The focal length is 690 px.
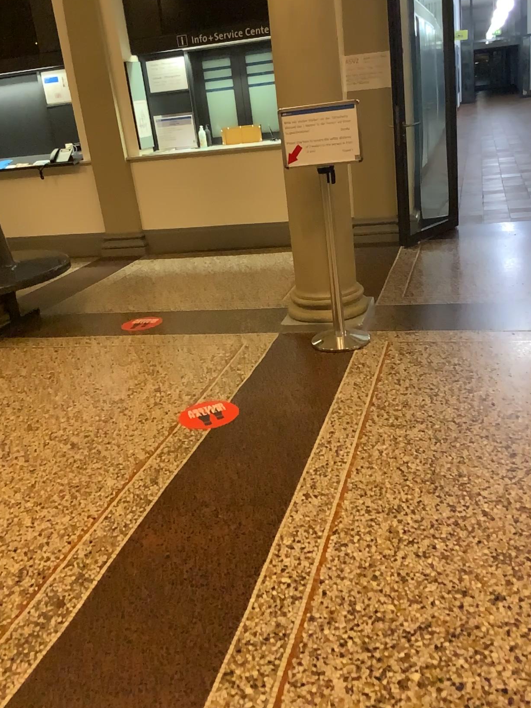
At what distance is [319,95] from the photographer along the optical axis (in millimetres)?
3857

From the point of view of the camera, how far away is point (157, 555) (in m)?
2.39

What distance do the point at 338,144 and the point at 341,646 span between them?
260 centimetres

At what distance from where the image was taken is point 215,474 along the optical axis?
285 cm

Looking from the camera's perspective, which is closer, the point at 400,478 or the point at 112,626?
the point at 112,626

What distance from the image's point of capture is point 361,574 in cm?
218

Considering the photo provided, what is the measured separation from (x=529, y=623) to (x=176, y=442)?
1715 millimetres

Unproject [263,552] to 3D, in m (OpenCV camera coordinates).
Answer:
(0.00, 0.67, 2.35)

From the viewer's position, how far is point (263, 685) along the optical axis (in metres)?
1.84

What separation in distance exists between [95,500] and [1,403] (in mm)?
1366

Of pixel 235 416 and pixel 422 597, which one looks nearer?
pixel 422 597

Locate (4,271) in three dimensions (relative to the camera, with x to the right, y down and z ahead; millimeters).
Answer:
(-1866, -596, 4950)

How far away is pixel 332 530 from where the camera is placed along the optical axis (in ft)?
7.92

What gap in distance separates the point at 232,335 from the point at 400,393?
1420mm

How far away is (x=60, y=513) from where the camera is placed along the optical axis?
271 centimetres

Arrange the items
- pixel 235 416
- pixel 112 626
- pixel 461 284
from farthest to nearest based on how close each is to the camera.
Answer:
pixel 461 284, pixel 235 416, pixel 112 626

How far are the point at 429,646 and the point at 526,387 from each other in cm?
170

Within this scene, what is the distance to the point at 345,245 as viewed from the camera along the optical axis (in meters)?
4.01

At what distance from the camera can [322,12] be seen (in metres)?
3.78

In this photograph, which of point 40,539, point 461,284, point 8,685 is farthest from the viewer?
point 461,284

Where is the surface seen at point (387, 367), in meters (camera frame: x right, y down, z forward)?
(0.65, 0.07, 3.65)

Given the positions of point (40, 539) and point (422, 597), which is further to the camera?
point (40, 539)

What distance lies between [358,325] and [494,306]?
0.91m
